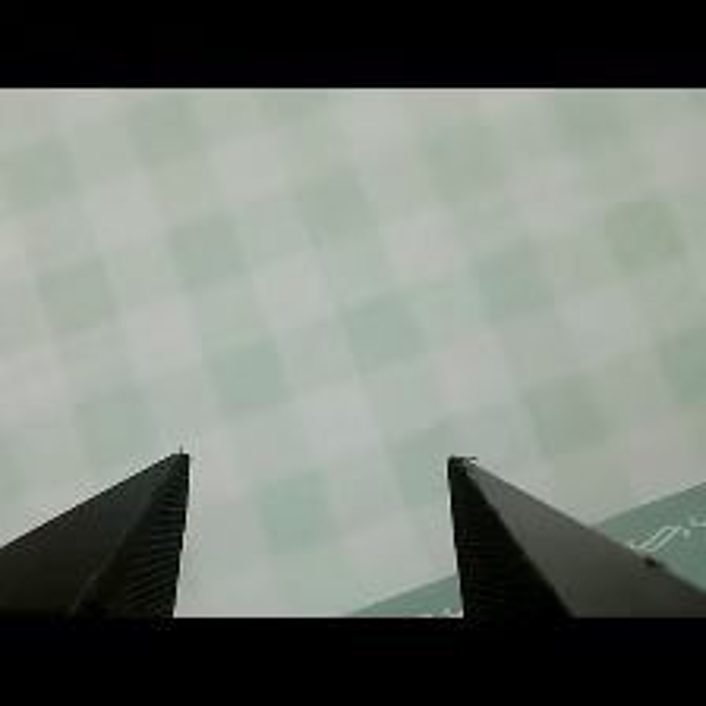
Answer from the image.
The surface at column 628, row 480 is at a depth of 40.8 cm.
From where the picture was taken, the surface at column 553, row 502 is about 40.7 cm away.
The surface at column 26, row 316 has a depth from the camera of 43.1 cm.
The surface at column 26, row 288 appears at a camera distance of 43.3 cm.
From the lens, the surface at column 568, row 379 is about 41.7 cm away.
